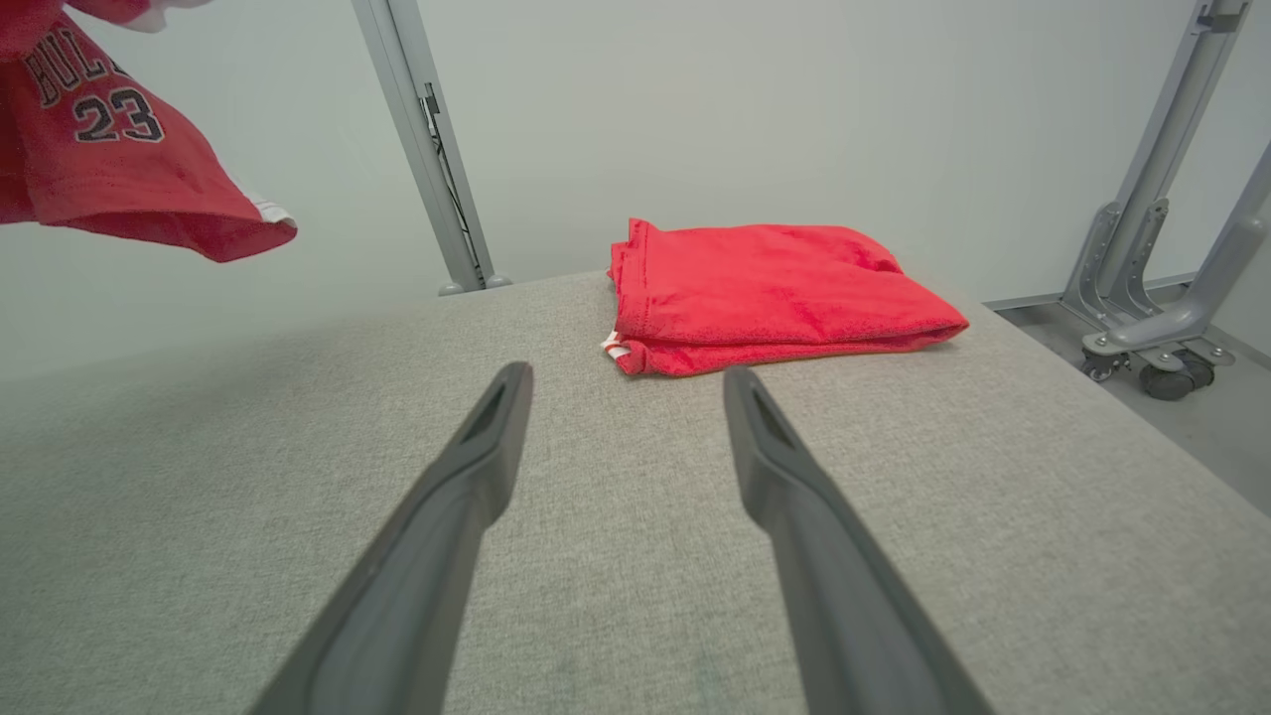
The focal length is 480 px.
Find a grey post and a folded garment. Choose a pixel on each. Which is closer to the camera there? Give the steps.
Grey post: at (427, 149), depth ≈ 59.9 cm
Folded garment: at (775, 299), depth ≈ 29.6 cm
Comparison: 29.6 < 59.9
Closer: folded garment
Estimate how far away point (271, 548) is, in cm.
21.1
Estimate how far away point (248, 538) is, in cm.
21.6
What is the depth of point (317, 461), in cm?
25.2
